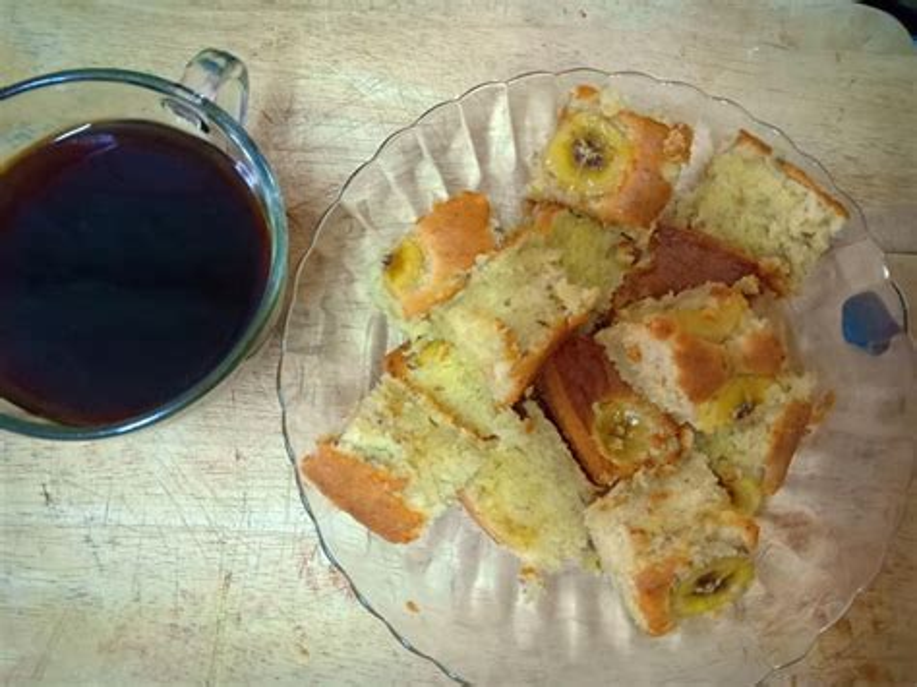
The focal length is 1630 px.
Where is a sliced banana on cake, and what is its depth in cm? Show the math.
Pixel: (589, 155)
Endpoints: (552, 140), (625, 169)
Size in pixels = √((625 - 552)² + (169 - 140)²) = 79 px
Physical size ≈ 2.4 cm
Distance = focal length × physical size / size in pixels = 1630 × 2.4 / 79 = 49.5 cm
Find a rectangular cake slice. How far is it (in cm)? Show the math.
Pixel: (395, 461)
Endpoints: (316, 486), (476, 438)
Size in pixels = √((476 - 316)² + (486 - 438)²) = 167 px
Physical size ≈ 4.9 cm
Distance = focal length × physical size / size in pixels = 1630 × 4.9 / 167 = 47.8 cm
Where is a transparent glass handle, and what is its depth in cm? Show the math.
Pixel: (219, 80)
Endpoints: (194, 57), (246, 109)
Size in pixels = √((246 - 194)² + (109 - 57)²) = 74 px
Physical size ≈ 2.2 cm
Distance = focal length × physical size / size in pixels = 1630 × 2.2 / 74 = 48.5 cm
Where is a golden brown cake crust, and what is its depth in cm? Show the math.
Pixel: (581, 399)
Endpoints: (554, 353), (643, 465)
Size in pixels = √((643 - 554)² + (465 - 353)²) = 143 px
Physical size ≈ 4.2 cm
Distance = focal length × physical size / size in pixels = 1630 × 4.2 / 143 = 47.9 cm
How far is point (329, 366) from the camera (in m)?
0.491
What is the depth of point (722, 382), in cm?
47.2
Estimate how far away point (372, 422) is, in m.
0.473
